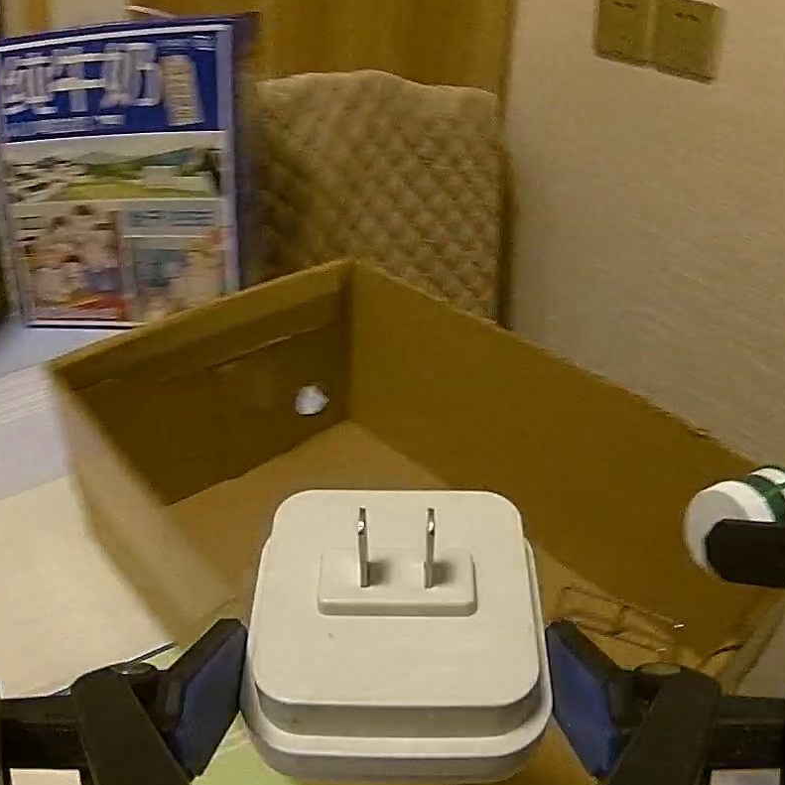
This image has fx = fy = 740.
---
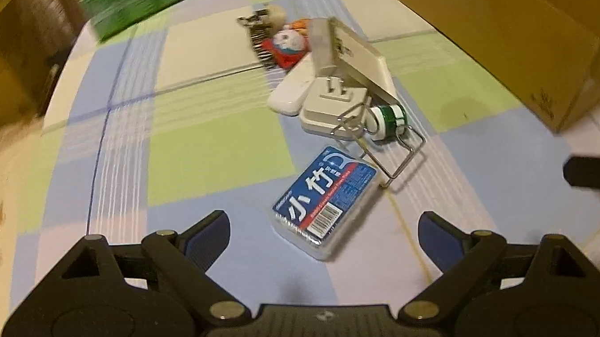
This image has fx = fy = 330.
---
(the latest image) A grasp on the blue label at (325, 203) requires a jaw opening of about 47 mm.
